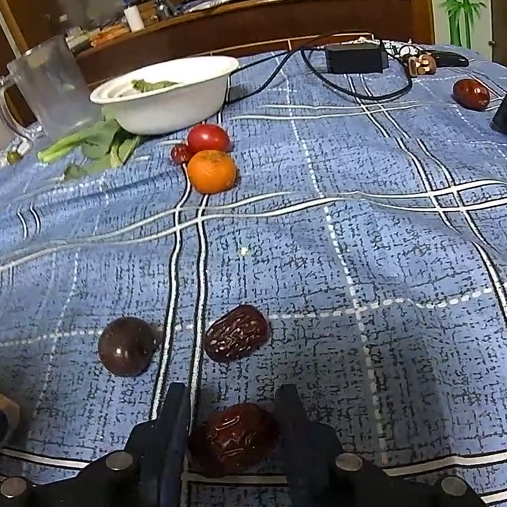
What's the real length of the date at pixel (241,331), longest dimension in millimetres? 27 millimeters
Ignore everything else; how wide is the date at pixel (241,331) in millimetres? 19 millimeters
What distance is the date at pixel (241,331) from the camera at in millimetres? 139 millimeters
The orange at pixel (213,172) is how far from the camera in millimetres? 217 millimeters
